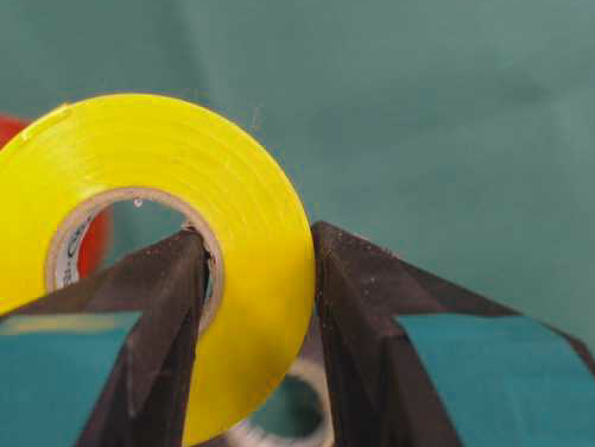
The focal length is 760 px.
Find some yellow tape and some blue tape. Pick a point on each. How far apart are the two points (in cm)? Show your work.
Yellow tape: pixel (100, 150), depth ≈ 14.0 cm
Blue tape: pixel (540, 429), depth ≈ 7.3 cm
Offset across the image ≈ 6.3 cm
Depth offset = 14.0 − 7.3 = 6.7 cm
Distance = √(offset across the image² + depth offset²) = √(6.3² + 6.7²) = 9.2 cm
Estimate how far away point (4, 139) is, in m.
0.244
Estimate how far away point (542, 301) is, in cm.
25.6
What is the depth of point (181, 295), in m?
0.128
